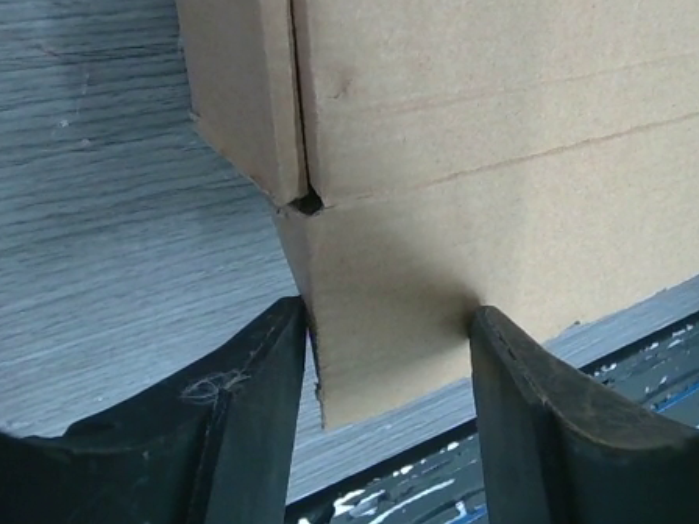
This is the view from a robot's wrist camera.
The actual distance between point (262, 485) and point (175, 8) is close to 0.112 meters.
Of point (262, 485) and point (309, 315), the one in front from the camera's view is point (262, 485).
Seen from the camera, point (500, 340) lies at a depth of 0.112 meters.
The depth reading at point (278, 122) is 0.105 meters.
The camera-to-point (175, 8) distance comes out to 0.149 meters.
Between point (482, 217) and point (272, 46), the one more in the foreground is point (272, 46).
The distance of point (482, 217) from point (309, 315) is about 0.043 meters.
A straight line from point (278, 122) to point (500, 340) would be 0.056 meters long.
